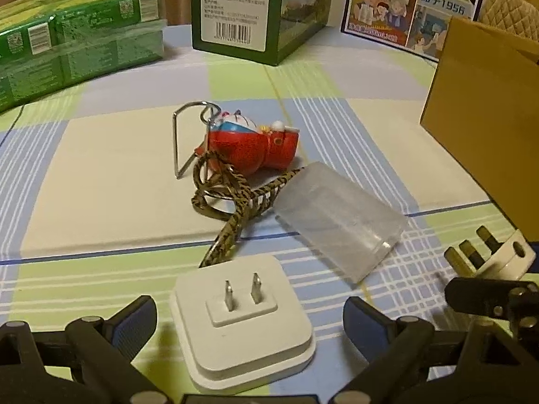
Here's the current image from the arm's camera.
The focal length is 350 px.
**What's the spatial distance between the cardboard box at (538, 133) and the square white two-pin charger block at (253, 343) in centimeters?**
about 25.9 centimetres

**The square white two-pin charger block at (253, 343) width in centimeters?**
about 6.0 centimetres

**Work out whether the square white two-pin charger block at (253, 343) or the cardboard box at (538, 133) is the more distant one.**
the cardboard box

